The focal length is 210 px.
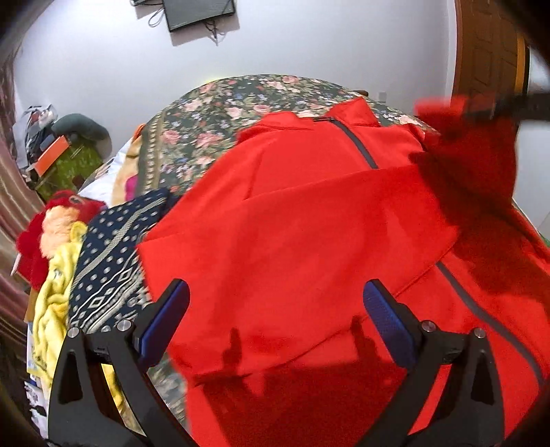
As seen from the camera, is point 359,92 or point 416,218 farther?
point 359,92

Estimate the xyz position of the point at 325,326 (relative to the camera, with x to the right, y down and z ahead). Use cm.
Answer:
(4.0, 8.7, 15.5)

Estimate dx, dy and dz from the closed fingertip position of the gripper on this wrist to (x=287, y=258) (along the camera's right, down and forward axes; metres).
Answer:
(0.011, 0.000, 0.063)

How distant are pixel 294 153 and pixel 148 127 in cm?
47.7

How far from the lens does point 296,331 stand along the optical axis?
0.509 ft

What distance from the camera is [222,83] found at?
0.516 metres

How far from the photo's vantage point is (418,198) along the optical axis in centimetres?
21.7

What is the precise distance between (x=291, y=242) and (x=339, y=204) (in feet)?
0.219

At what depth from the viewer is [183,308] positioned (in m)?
0.094

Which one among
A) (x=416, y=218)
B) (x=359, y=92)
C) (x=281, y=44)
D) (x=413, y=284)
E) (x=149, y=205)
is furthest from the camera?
(x=281, y=44)

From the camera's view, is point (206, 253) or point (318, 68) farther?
point (318, 68)

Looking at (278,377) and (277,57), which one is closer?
(278,377)

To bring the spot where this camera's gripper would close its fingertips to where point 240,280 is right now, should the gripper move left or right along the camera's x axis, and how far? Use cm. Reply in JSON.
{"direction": "left", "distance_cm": 3.3}

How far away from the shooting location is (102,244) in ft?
0.815

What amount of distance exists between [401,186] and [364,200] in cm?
6.2

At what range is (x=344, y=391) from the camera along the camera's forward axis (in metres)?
0.125

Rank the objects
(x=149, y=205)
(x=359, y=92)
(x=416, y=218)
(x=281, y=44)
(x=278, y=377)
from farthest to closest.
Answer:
(x=281, y=44) → (x=359, y=92) → (x=149, y=205) → (x=416, y=218) → (x=278, y=377)

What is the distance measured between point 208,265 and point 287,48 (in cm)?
141.8

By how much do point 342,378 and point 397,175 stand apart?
23.3cm

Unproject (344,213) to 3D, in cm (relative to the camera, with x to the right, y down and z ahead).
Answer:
(7.1, -0.8, 21.1)

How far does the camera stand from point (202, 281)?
0.624ft

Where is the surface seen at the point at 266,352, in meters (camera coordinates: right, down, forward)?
(-0.008, 0.108, 0.148)

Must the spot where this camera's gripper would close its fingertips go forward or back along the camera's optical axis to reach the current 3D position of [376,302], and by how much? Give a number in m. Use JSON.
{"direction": "back", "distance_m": 0.043}

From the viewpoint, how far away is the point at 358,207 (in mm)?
214

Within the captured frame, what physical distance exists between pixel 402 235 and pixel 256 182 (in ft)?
0.565

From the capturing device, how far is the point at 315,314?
0.162 m

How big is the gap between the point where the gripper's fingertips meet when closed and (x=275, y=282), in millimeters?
56
